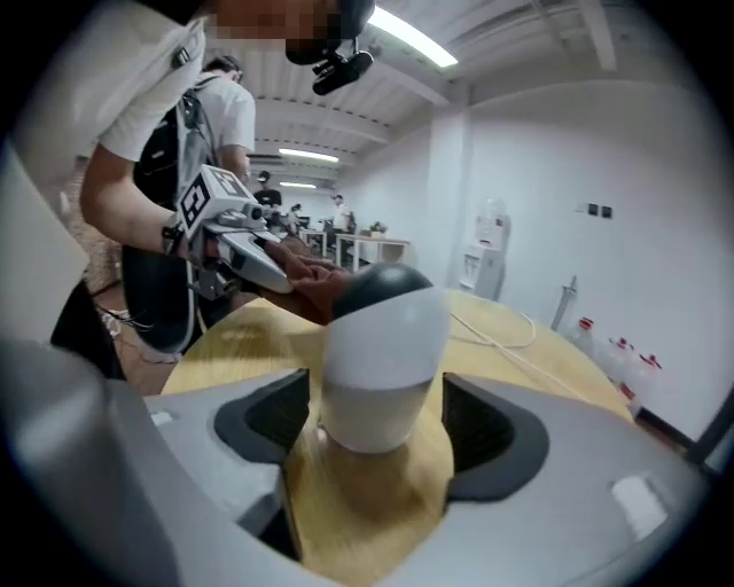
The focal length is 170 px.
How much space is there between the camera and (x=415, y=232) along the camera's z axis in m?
2.53

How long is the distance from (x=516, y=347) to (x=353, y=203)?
15.837ft

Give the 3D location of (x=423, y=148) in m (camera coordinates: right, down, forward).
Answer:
(0.765, -2.096, 2.080)

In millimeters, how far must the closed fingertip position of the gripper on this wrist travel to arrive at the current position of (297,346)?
125

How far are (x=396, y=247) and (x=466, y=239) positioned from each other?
144.1 centimetres

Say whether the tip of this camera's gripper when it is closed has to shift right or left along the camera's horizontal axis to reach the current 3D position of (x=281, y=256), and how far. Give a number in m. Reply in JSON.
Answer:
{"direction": "left", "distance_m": 0.088}

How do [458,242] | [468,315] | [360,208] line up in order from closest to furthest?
1. [468,315]
2. [458,242]
3. [360,208]

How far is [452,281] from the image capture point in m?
1.90

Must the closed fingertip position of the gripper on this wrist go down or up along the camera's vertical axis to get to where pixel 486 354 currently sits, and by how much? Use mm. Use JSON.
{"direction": "down", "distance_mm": 34}

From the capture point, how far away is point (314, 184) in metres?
5.13

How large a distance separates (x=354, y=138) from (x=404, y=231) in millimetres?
2572

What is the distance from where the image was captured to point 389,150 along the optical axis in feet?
9.11

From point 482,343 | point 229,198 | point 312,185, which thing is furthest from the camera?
point 312,185

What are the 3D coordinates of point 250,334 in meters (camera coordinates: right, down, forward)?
(-0.162, 0.057, 0.205)

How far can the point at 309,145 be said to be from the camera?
341.4 centimetres

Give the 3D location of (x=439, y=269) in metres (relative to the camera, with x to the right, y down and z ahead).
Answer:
(0.794, -0.251, 1.943)

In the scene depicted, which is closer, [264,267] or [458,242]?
[264,267]

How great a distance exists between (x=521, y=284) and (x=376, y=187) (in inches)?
124.96

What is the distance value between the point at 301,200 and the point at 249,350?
6270mm

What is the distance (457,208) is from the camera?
163.7cm

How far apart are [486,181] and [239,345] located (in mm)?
2180

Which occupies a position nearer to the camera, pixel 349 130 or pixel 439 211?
pixel 439 211

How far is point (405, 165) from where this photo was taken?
2493 millimetres

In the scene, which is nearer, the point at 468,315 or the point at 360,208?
the point at 468,315

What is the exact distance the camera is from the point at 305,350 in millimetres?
195

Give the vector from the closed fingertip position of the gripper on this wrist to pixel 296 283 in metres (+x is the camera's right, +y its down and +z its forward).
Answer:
(-0.066, -0.061, 0.057)

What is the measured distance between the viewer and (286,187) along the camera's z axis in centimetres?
485.9
